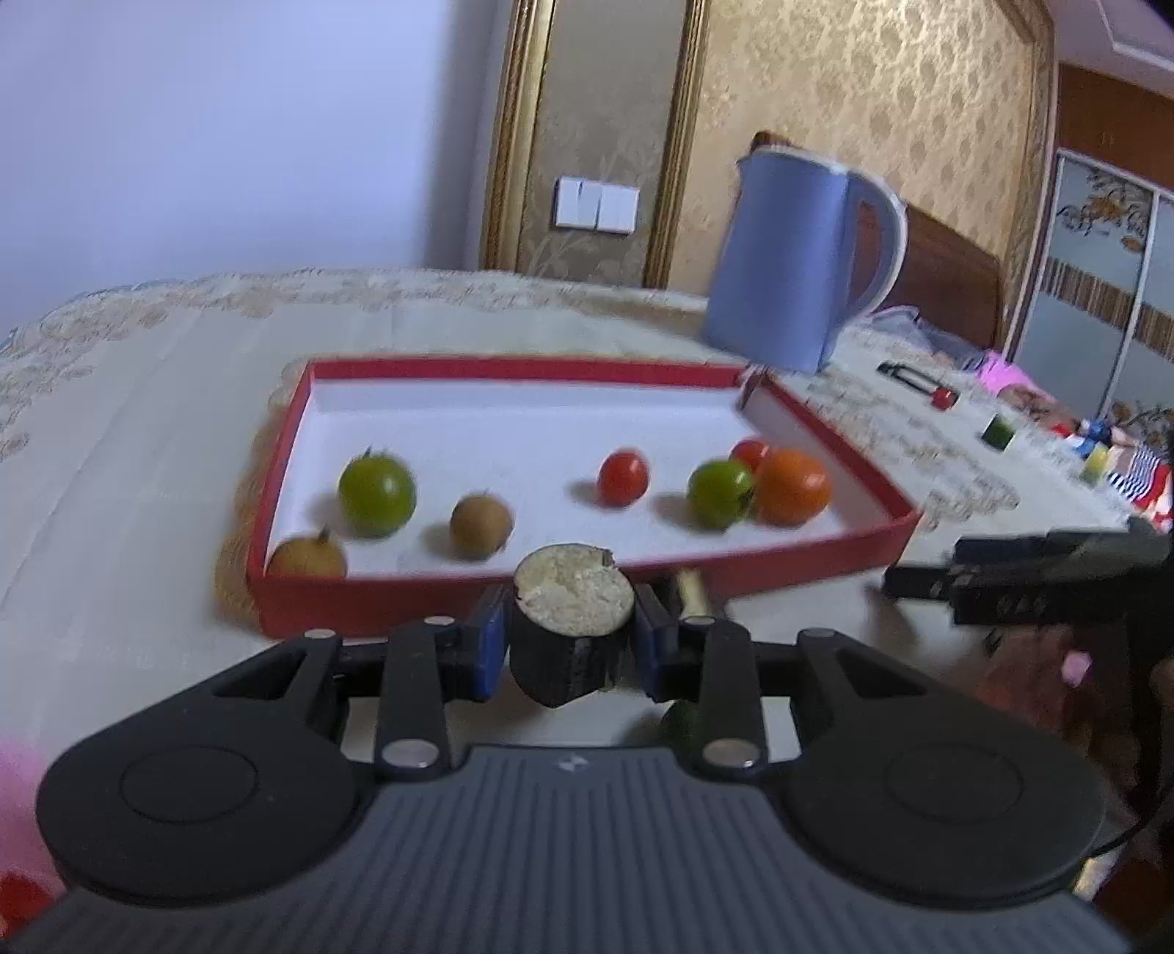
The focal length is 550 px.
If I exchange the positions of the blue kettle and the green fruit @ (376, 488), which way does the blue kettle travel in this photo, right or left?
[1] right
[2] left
2

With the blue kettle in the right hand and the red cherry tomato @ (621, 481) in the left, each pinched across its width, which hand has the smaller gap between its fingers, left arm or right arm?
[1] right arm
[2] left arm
2

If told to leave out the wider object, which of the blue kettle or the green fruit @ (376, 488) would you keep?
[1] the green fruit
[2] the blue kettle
1

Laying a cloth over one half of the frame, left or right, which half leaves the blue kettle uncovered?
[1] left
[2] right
1

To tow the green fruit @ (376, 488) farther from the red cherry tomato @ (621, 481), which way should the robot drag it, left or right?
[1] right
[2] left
2

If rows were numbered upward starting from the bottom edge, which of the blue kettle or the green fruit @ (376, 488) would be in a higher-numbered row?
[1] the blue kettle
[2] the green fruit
1

